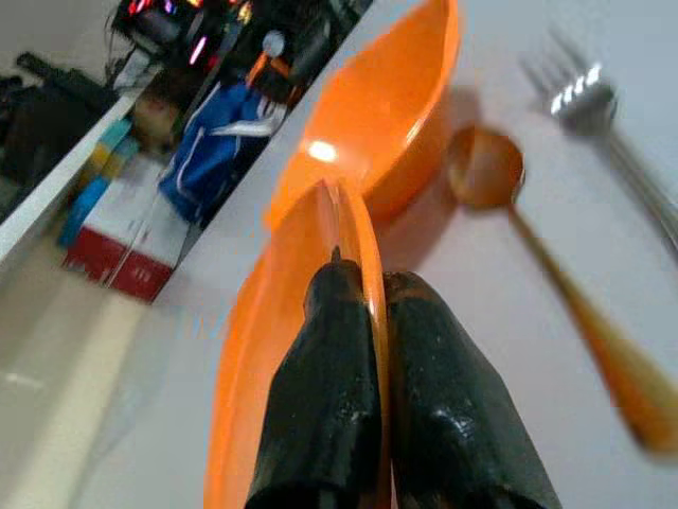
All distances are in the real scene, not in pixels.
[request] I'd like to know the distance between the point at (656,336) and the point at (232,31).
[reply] 102.0 cm
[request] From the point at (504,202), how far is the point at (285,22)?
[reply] 83.1 cm
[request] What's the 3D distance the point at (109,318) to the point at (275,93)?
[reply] 56.6 cm
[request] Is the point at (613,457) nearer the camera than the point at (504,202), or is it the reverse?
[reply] the point at (613,457)
